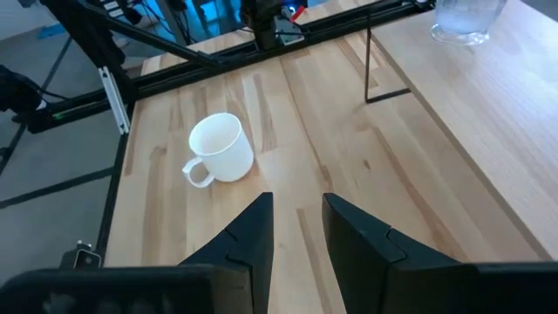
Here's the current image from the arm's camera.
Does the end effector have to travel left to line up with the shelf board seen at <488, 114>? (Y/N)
N

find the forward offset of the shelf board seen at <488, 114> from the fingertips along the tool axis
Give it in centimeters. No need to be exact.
19 cm from the fingertips.

